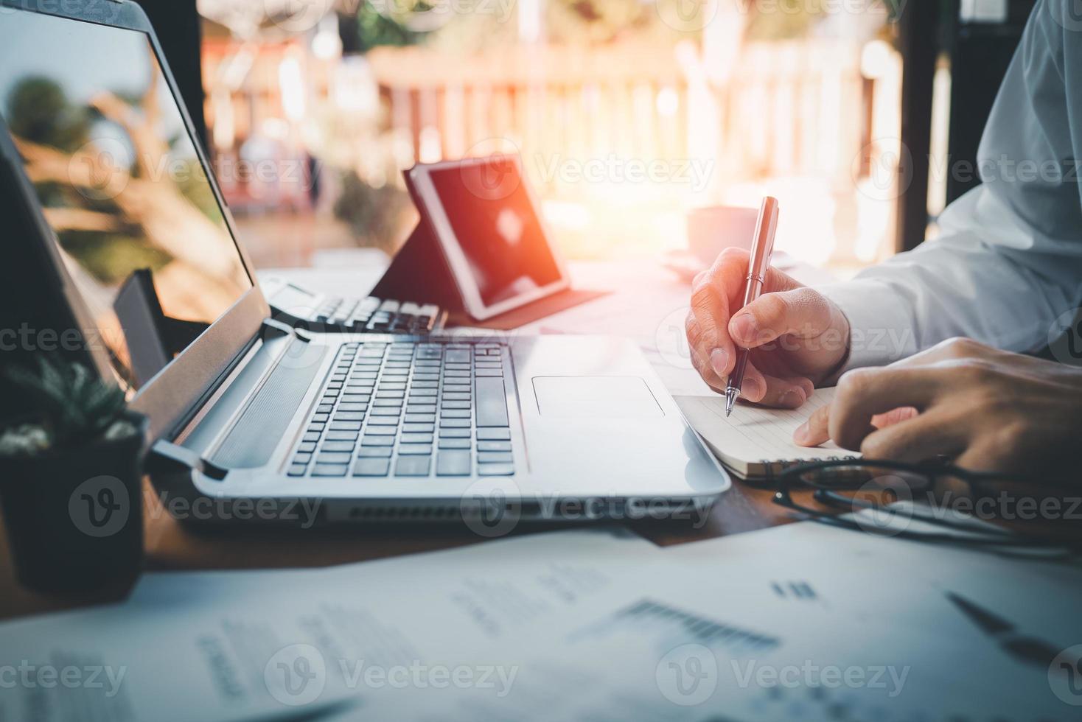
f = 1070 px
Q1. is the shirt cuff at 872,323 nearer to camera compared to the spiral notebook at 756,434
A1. no

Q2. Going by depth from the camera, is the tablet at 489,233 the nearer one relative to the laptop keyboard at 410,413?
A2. no

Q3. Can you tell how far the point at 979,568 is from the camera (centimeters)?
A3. Approximately 45.1 cm.

